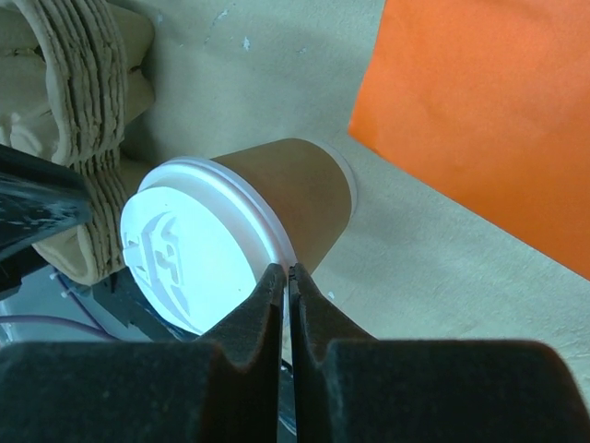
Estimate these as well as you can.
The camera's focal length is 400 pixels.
The camera is separated from the point at <421, 32> by 13 centimeters.
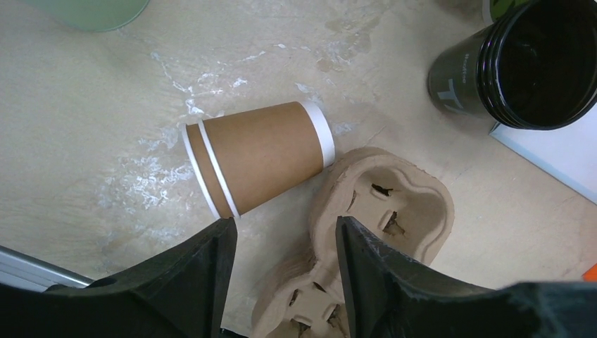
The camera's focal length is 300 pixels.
The camera is separated from the point at <455, 86> by 25 centimeters.
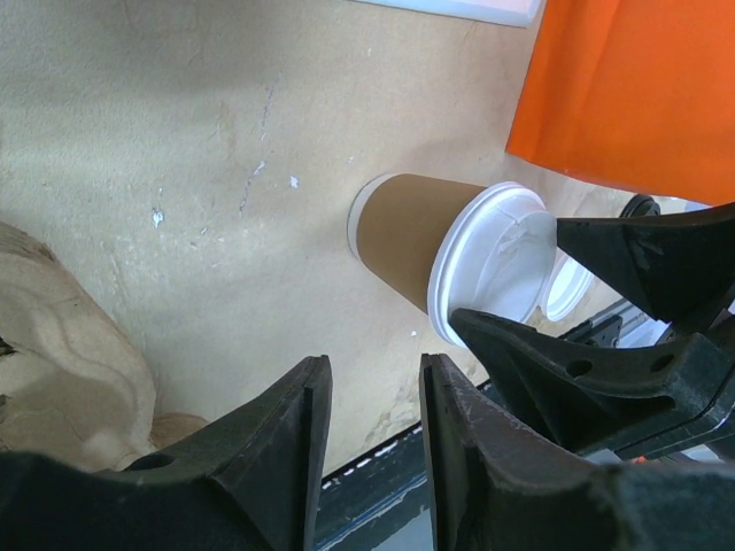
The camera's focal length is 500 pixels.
The camera is separated from the point at <364, 262> by 30 centimeters.
